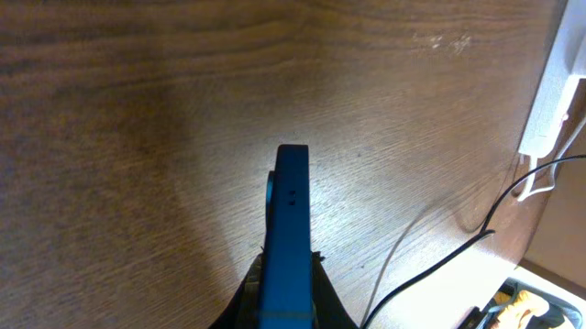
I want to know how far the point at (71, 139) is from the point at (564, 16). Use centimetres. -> 46 centimeters
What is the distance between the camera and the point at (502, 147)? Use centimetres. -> 34 centimeters
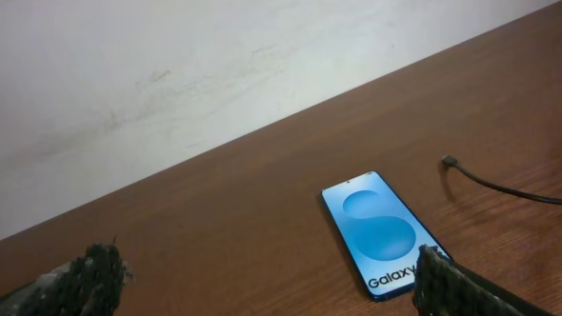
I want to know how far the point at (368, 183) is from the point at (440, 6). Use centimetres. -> 48 centimeters
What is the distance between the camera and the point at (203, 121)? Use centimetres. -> 61 centimeters
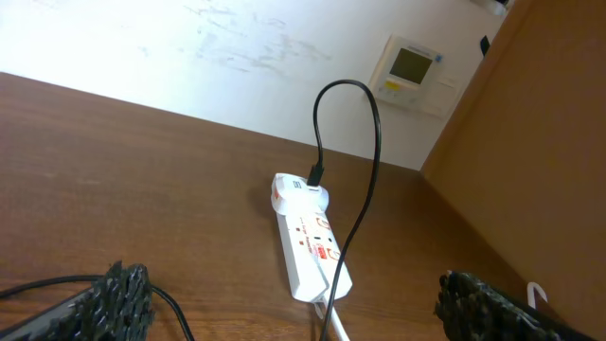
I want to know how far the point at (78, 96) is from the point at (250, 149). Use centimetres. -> 30 centimeters
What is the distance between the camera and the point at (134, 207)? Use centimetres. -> 34 centimeters
